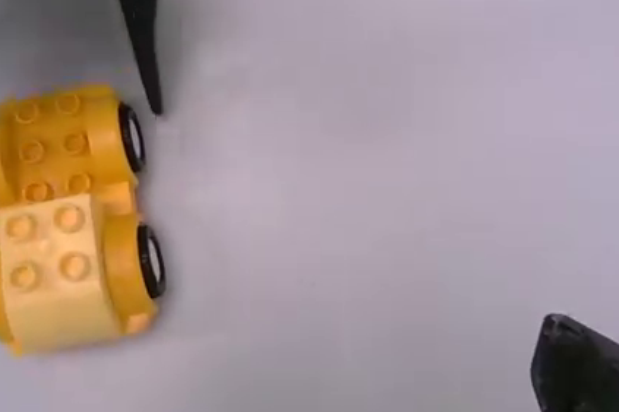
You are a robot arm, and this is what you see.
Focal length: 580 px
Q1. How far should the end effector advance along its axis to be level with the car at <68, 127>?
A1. 11.6 centimeters

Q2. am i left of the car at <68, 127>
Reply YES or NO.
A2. NO

